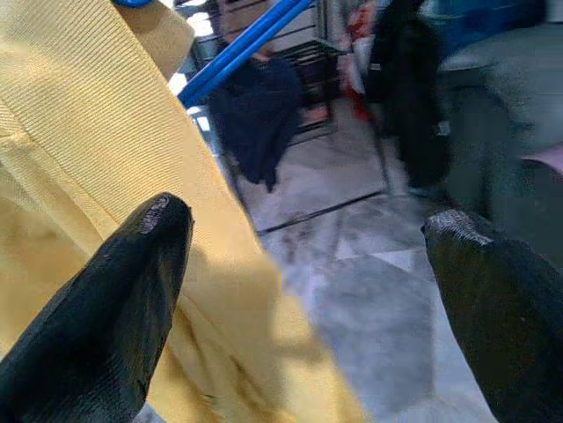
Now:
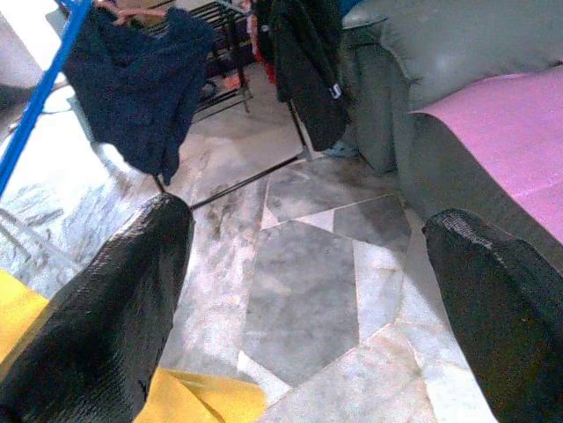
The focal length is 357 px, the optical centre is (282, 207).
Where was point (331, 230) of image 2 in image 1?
[409, 271]
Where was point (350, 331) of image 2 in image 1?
[423, 380]
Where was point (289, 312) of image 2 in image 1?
[359, 349]
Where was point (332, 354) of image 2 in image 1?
[402, 402]
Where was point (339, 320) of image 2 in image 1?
[412, 366]
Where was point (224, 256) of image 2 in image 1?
[297, 282]
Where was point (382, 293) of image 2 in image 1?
hidden
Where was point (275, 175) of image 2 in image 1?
[354, 208]
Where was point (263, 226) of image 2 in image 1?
[338, 257]
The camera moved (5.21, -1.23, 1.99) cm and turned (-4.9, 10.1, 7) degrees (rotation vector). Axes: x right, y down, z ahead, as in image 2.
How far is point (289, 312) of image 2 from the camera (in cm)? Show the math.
Match in image 1: (359, 349)
Lens distortion: small
With the camera's turn undone = (359, 349) rotated by (4.9, -10.1, -7) degrees = (308, 306)
Shift in x = 308 - 289 = 19 px
Pixels from centre = 308 - 282 = 26 px
Depth = (focal length × move right - pixels from centre × move ahead) / shift = (357 × 5.21 - 26 × 1.99) / 19 = (1859.97 - 51.74) / 19 = 1808.23 / 19 = 95.2 cm
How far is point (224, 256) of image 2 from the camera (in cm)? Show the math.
Match in image 1: (297, 282)
Lens distortion: small
With the camera's turn undone = (297, 282) rotated by (4.9, -10.1, -7) degrees = (241, 252)
Shift in x = 241 - 224 = 17 px
Pixels from centre = 241 - 282 = -41 px
Depth = (focal length × move right - pixels from centre × move ahead) / shift = (357 × 5.21 - (-41) × 1.99) / 17 = (1859.97 - (-81.59)) / 17 = 1941.56 / 17 = 114.2 cm
